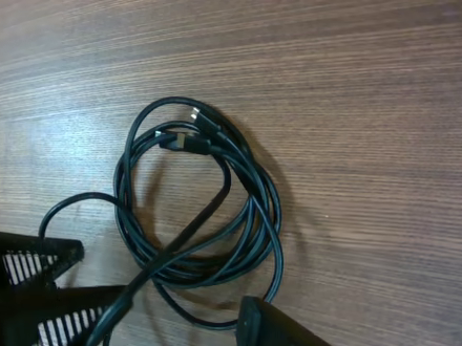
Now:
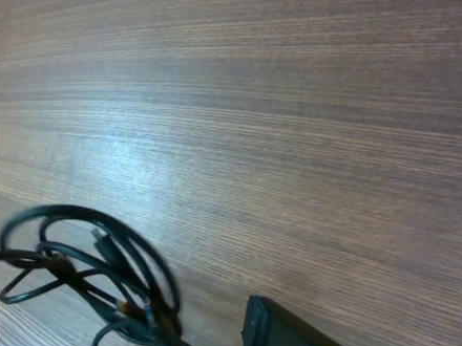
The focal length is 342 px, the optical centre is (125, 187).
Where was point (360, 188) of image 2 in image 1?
[355, 103]
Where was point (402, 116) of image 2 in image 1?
[384, 17]
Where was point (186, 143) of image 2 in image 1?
[156, 98]
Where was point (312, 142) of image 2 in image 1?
[294, 65]
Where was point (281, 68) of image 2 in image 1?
out of view
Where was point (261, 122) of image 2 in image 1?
[234, 56]
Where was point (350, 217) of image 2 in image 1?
[351, 136]
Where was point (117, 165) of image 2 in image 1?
[83, 140]
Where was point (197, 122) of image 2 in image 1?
[163, 72]
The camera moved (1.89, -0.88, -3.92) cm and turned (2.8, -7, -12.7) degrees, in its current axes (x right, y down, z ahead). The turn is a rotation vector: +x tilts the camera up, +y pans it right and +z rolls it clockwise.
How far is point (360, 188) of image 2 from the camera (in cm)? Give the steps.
Match in image 1: (355, 103)
Lens distortion: small
Without the rotation = (355, 103) rotated by (-2.8, 7, 12.7) degrees = (432, 175)
Disparity in x = 432 - 360 = 72 px
Pixels from centre = 432 - 125 = 307 px
Depth = (focal length * move right - pixels from centre * move ahead) / disparity = (342 * 1.89 - 307 * (-3.92)) / 72 = (646.38 - (-1203.44)) / 72 = 1849.82 / 72 = 25.7 cm
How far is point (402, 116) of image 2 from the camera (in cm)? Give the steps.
Match in image 1: (384, 17)
Lens distortion: small
Without the rotation = (384, 17) rotated by (-2.8, 7, 12.7) degrees = (484, 90)
Disparity in x = 484 - 402 = 82 px
Pixels from centre = 484 - 125 = 359 px
Depth = (focal length * move right - pixels from centre * move ahead) / disparity = (342 * 1.89 - 359 * (-3.92)) / 82 = (646.38 - (-1407.28)) / 82 = 2053.66 / 82 = 25.0 cm
